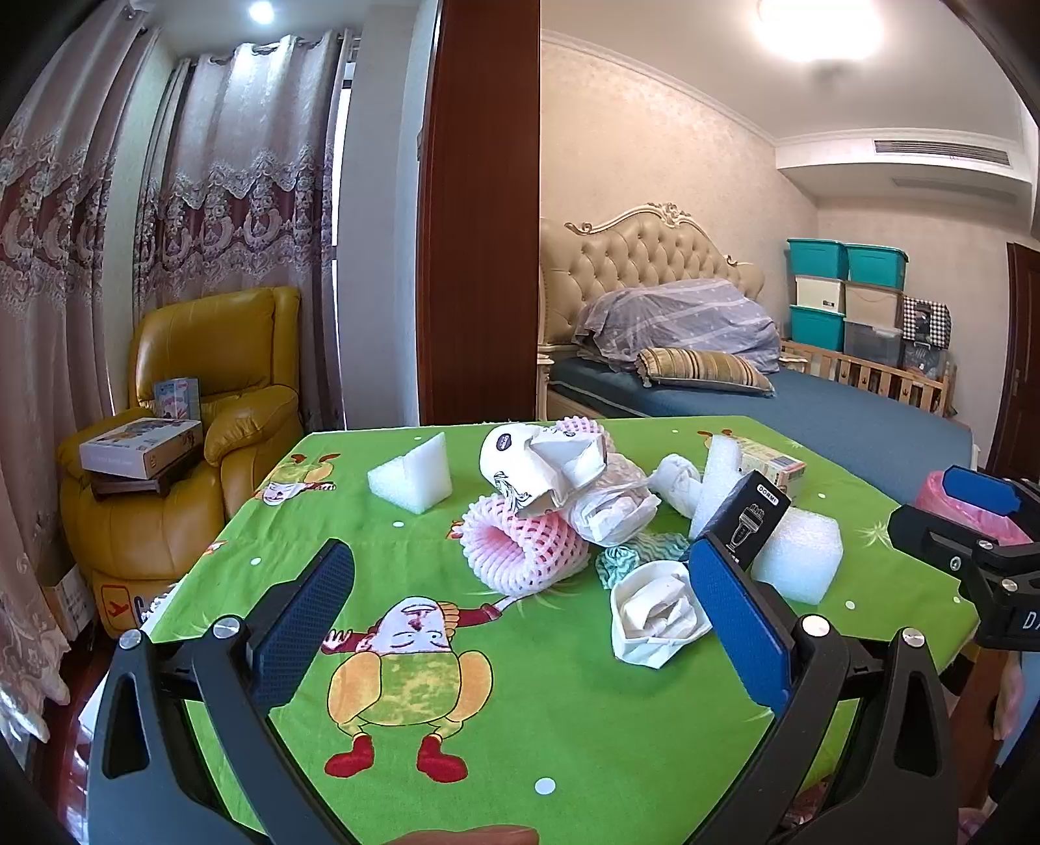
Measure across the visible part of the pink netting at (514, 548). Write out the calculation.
Physical size: about 9.2 cm
Endpoints: (461, 533), (581, 569)
Size in the image = sqrt((581 - 461)^2 + (569 - 533)^2) = 125 px
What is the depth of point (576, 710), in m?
0.184
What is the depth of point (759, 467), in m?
0.379
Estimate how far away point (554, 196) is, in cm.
202.3
